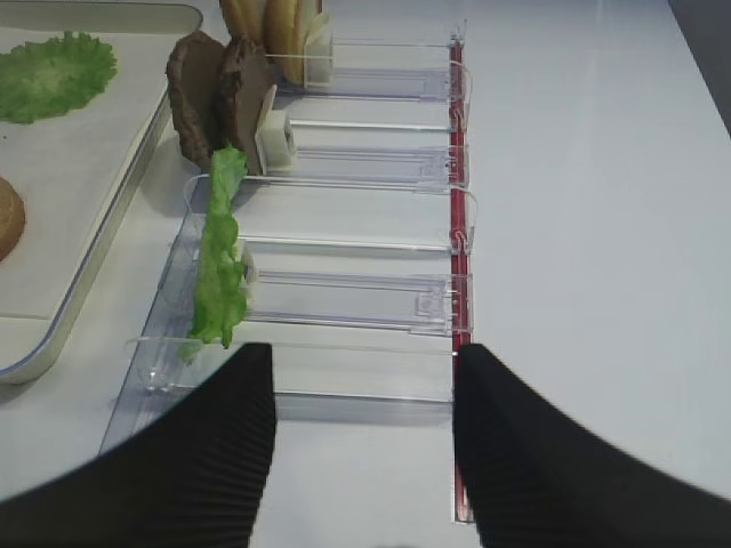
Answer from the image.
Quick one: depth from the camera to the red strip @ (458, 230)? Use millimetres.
374mm

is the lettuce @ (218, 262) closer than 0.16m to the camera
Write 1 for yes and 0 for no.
0

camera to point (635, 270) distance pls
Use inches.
13.8in

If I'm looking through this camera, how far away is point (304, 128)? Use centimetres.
43.9cm

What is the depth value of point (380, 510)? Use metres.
0.269m

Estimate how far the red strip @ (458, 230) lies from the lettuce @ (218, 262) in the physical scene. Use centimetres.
17.8cm

